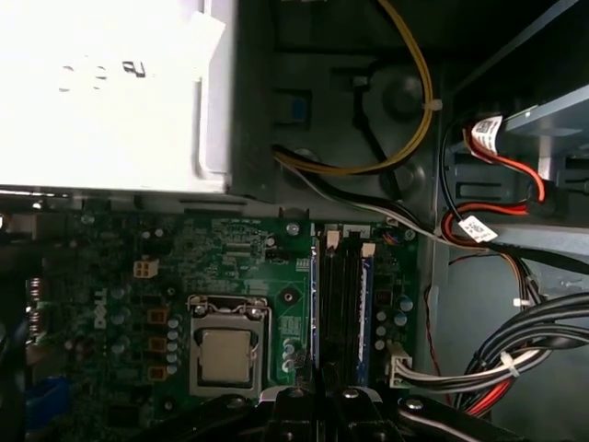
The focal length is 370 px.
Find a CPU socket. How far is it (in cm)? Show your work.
Pixel: (230, 326)
Endpoints: (190, 346), (266, 346)
Size in pixels = 266 - 190 = 76 px
Physical size ≈ 4.8 cm
Distance from the camera = focal length × physical size / size in pixels = 370 × 4.8 / 76 = 23.4 cm
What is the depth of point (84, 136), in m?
0.088
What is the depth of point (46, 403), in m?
0.220
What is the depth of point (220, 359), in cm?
22.8
